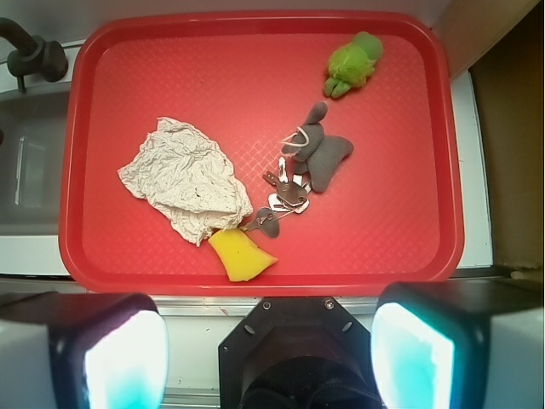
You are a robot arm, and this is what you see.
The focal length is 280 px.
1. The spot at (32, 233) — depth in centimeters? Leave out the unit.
30.5
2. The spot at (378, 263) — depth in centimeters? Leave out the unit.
28.1
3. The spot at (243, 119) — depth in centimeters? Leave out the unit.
30.0
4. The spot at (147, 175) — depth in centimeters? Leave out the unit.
28.5
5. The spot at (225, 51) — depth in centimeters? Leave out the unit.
30.8
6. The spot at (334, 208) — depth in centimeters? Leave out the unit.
28.8
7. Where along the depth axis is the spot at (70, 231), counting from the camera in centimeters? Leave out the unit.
28.3
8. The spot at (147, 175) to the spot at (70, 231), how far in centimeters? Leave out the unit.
10.1
